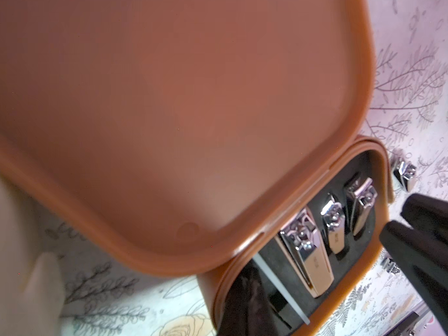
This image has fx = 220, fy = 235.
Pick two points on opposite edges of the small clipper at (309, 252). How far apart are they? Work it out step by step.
Physical size ≈ 1.8 cm
Edges: (292, 263), (323, 244)
Size in pixels = sqrt((323 - 292)^2 + (263 - 244)^2) = 36 px
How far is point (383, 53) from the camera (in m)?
0.108
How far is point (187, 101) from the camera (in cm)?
6.4
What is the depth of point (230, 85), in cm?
6.9
